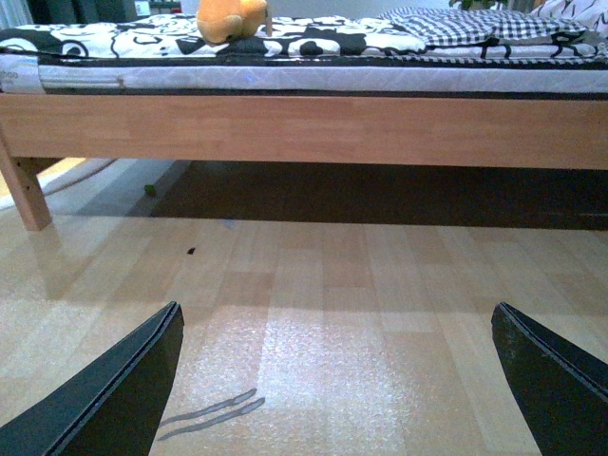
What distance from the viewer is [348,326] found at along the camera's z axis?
847 mm

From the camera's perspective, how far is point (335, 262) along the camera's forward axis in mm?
1038

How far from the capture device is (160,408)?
8.8cm

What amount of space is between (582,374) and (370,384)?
27.13 inches

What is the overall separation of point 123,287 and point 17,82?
61.0 centimetres

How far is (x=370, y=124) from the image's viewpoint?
0.96 meters

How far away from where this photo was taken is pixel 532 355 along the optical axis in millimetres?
86

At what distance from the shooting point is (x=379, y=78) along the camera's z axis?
0.94 m

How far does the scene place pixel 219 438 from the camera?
2.004 feet

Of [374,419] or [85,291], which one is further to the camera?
[85,291]

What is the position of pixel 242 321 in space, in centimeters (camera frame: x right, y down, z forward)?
(-13.9, 20.3, 85.8)

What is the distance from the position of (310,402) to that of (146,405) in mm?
654

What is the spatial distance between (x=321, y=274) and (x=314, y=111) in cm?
41.9

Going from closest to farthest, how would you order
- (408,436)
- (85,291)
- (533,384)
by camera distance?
(533,384) → (408,436) → (85,291)

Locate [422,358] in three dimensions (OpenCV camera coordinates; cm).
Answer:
(24.0, 25.7, 76.6)

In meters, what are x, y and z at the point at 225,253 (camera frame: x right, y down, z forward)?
(-0.222, 0.059, 1.072)

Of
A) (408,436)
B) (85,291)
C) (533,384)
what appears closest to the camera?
(533,384)

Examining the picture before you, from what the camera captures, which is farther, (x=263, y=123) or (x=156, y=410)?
(x=263, y=123)

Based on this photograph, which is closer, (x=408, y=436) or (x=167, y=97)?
(x=408, y=436)

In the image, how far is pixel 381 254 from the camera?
1.07m

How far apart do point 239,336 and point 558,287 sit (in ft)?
2.61

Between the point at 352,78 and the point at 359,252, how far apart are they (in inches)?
18.20

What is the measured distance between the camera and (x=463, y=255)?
106.1cm
